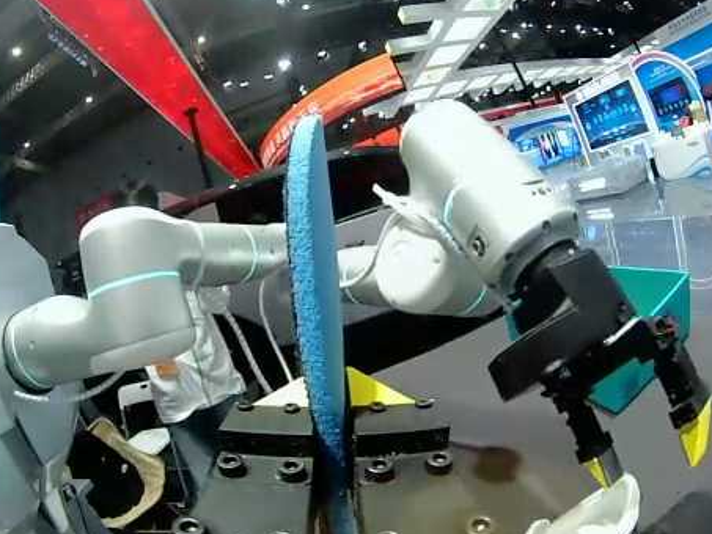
Q: In this picture, how far from the camera is the surface at (500, 85)?
A: ~23 feet
Q: For this image, determine the depth of the surface at (546, 96).
A: ~23 feet
Q: Camera-wise, the surface at (162, 387) or the surface at (84, 101), which is closer?
A: the surface at (162, 387)
Q: From the surface at (84, 101), how far is the surface at (546, 96)?
A: ~35 feet
Q: Between the surface at (543, 382) and the surface at (162, 387), what's the distance?
A: ~4 feet
